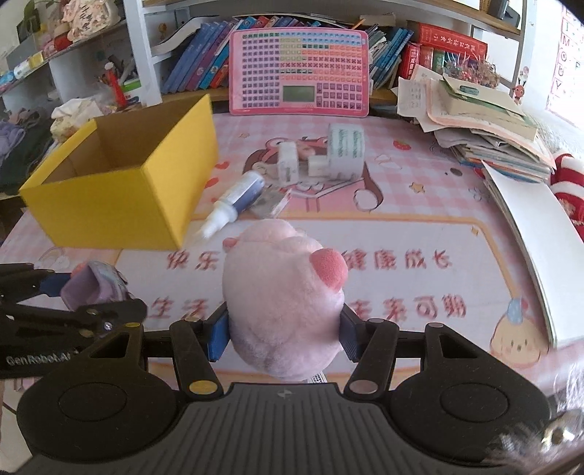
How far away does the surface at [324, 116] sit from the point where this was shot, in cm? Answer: 55.9 cm
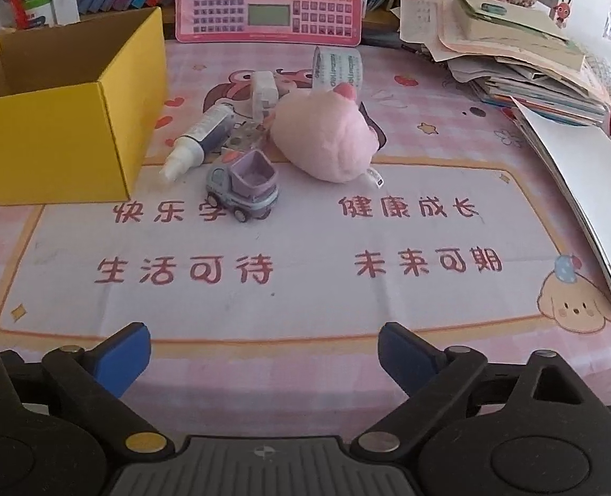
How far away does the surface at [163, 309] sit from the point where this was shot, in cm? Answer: 26.2 cm
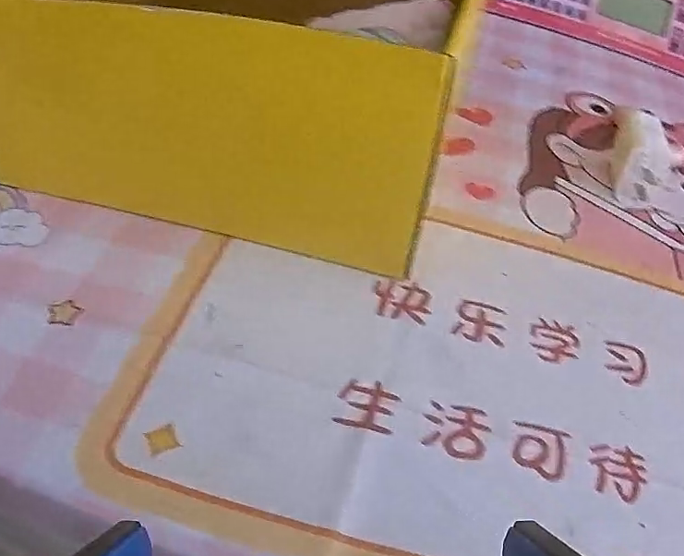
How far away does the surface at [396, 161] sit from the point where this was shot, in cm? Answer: 28.8 cm
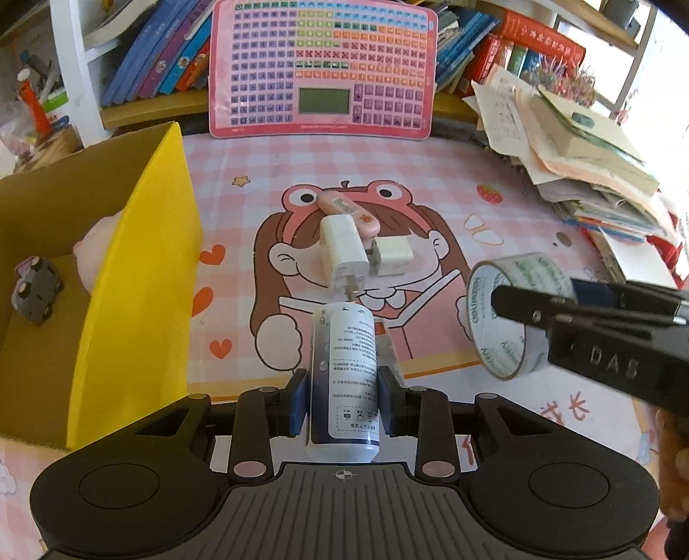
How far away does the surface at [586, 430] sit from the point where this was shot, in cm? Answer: 20.7 cm
